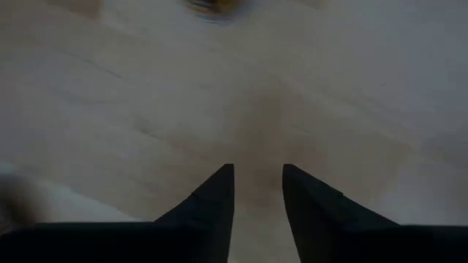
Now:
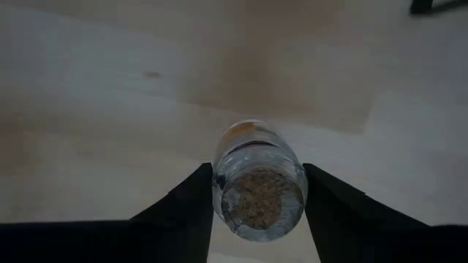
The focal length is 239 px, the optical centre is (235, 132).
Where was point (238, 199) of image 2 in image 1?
out of view
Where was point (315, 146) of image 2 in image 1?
[251, 18]
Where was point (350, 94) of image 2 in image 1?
out of view
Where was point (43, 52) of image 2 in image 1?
out of view
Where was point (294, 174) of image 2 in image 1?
moved
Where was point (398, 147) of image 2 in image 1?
[379, 46]
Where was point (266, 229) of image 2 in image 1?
out of view
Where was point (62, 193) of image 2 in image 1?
out of view
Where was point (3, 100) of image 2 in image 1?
out of view
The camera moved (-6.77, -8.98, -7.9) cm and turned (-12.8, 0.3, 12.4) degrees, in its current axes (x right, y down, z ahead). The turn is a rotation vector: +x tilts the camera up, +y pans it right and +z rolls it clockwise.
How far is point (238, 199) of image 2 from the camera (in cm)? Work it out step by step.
In image 1: out of view, so can't triangulate
Depth by eye ≈ 8.1 cm
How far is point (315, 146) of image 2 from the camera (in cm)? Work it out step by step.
In image 1: (251, 18)
Lens distortion: small
Corrected for the turn = (251, 18) rotated by (12.8, -0.3, -12.4) degrees = (217, -57)
Disparity in y = -57 − 146 = -203 px
Pixels from centre = -57 − 132 = -189 px
Depth = (focal length × move down − pixels from centre × move ahead) / disparity = (239 × (-8.98) − (-189) × (-7.9)) / (-203) = (-2146.22 − 1493.1) / (-203) = -3639.32 / (-203) = 17.9 cm
